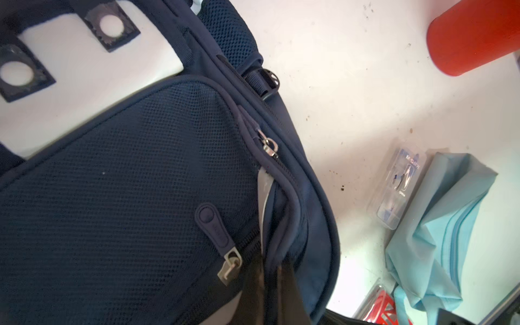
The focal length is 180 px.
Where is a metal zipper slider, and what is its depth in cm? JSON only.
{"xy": [208, 219], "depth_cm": 11.8}
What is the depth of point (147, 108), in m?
0.118
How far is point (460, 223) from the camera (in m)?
0.271
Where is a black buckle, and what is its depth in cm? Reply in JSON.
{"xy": [262, 80], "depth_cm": 15.3}
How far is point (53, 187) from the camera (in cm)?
10.5
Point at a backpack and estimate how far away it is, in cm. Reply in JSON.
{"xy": [141, 175], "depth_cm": 11.3}
